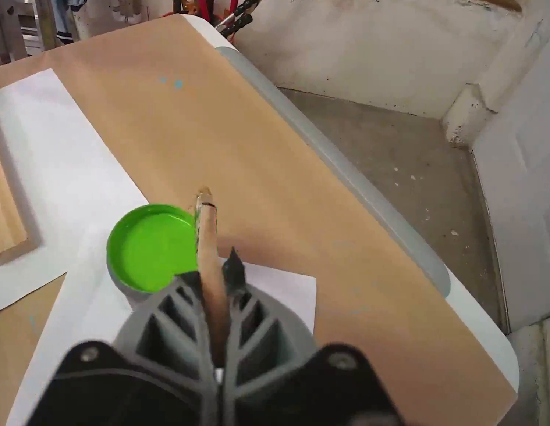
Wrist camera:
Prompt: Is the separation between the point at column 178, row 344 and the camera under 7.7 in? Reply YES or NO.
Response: YES.

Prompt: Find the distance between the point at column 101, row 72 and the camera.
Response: Around 42.3 cm.

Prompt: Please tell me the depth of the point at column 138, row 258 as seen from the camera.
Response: 23.7 cm from the camera.

